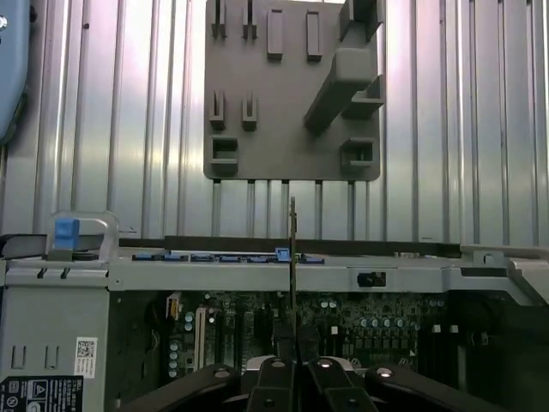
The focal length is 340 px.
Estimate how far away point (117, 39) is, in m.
0.397
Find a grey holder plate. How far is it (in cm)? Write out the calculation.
Pixel: (262, 87)
Edges: (205, 89), (383, 91)
Size in pixels = √((383 - 205)² + (91 - 89)²) = 178 px
True size ≈ 20.1 cm
Distance from the camera = focal length · true size / size in pixels = 340 · 20.1 / 178 = 38.4 cm
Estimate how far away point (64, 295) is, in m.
0.214
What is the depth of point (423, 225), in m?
0.408
